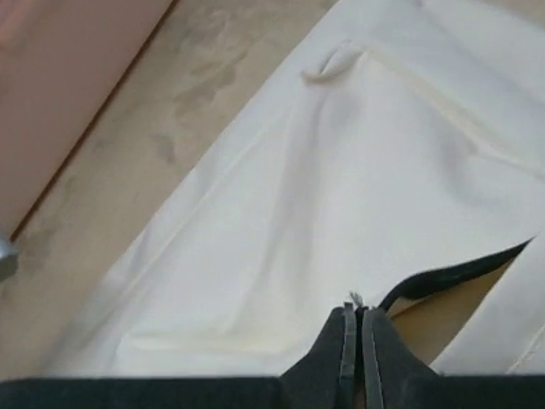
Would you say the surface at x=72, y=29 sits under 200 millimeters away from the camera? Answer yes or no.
no

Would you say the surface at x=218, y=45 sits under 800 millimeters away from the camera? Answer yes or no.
yes

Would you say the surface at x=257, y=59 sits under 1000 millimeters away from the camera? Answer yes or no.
yes

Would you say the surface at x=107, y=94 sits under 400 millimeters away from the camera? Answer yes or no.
no

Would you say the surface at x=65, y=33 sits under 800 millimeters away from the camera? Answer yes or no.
yes

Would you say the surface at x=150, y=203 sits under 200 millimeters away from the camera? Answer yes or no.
no

